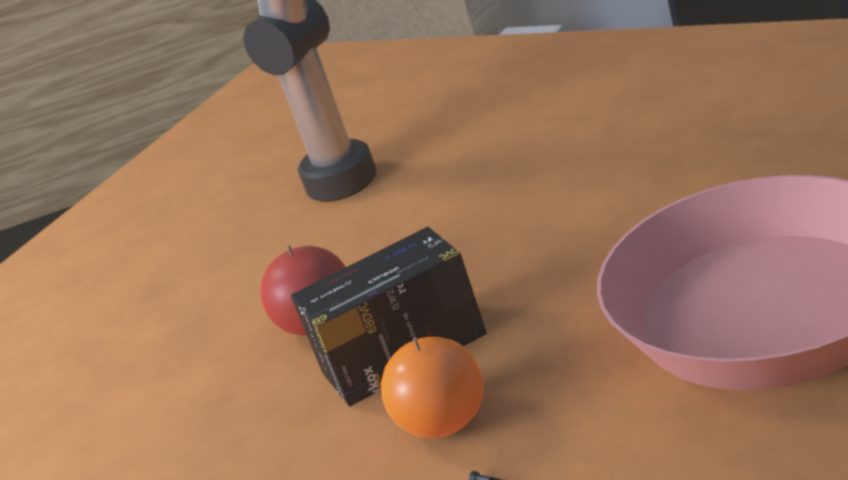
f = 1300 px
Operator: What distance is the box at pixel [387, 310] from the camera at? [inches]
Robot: From the viewpoint of this photo, the box at pixel [387, 310] is 40.0 in away.
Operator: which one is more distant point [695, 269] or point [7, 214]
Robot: Between point [695, 269] and point [7, 214], the object deeper in the scene is point [7, 214].
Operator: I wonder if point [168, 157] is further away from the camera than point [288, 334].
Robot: Yes
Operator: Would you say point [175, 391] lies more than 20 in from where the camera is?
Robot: Yes
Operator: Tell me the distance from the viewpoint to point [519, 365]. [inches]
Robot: The distance between the lens and point [519, 365] is 40.0 in.
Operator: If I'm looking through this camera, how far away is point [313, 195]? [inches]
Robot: Relative to the camera, point [313, 195] sits at a depth of 53.4 in.
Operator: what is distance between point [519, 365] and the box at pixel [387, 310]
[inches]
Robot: Measured point to point, point [519, 365] and the box at pixel [387, 310] are 4.4 in apart.
